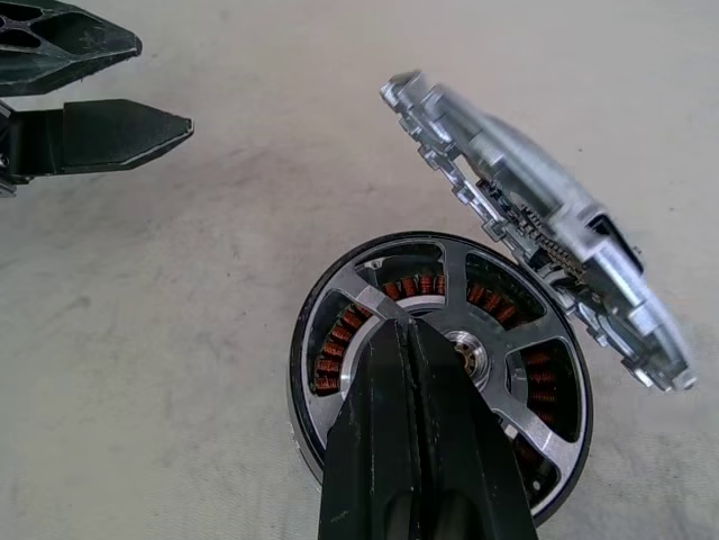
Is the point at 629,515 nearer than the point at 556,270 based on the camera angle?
No

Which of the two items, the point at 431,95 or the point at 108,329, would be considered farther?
the point at 108,329

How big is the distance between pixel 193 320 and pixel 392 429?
123 mm

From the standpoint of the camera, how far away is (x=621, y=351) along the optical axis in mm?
98

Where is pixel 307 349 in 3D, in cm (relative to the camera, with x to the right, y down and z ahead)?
(-1.2, 2.1, 11.9)

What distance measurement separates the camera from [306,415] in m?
0.123

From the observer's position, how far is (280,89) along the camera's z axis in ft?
0.797

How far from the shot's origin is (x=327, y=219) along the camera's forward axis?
191mm

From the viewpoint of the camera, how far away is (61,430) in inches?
5.92

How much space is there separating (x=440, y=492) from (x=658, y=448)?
0.372 ft

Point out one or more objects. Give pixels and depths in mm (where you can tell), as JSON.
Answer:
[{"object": "rotor", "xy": [389, 315]}, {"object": "housing", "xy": [438, 371], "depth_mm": 75}, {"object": "lid", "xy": [539, 231], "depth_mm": 89}]

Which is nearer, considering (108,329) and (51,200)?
(108,329)

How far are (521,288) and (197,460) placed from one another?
0.366ft

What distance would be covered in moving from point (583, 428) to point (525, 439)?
0.080 feet

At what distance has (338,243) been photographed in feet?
0.600

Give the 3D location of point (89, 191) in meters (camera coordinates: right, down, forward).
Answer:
(-0.128, -0.037, 0.214)

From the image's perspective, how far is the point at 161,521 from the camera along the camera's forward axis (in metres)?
0.132

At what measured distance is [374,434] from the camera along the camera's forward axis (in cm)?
6.5
